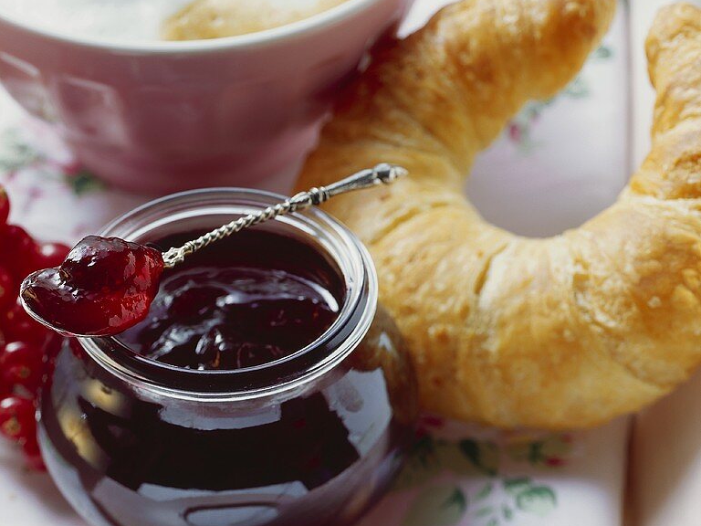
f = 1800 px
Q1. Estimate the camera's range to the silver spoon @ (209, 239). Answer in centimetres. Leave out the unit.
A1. 37.2

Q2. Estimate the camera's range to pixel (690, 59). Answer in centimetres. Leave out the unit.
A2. 41.3

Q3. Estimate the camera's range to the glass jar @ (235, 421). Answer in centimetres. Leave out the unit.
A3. 36.5

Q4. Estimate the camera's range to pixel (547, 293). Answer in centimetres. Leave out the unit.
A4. 40.3

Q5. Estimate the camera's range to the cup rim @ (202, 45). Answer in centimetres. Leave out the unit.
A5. 41.4

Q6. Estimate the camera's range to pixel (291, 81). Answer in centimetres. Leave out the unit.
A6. 43.6

